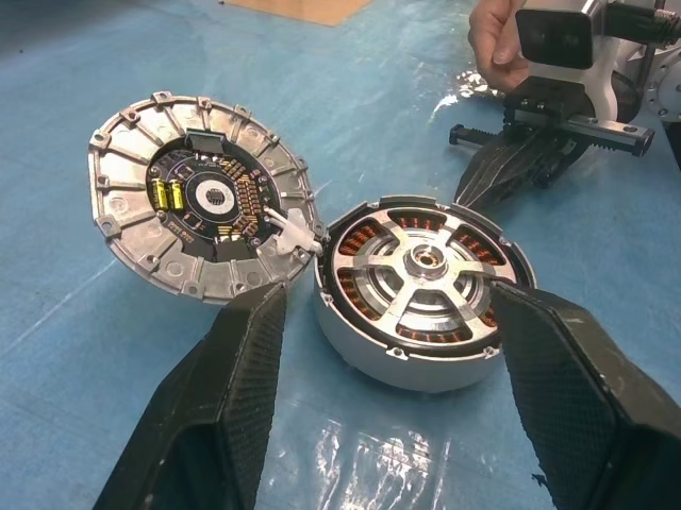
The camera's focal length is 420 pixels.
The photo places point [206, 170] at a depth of 17 centimeters.
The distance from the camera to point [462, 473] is 15 centimeters.
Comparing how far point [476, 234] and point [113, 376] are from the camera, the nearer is point [113, 376].
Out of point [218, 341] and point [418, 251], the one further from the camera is point [418, 251].
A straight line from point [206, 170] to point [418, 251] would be 10 centimeters long.
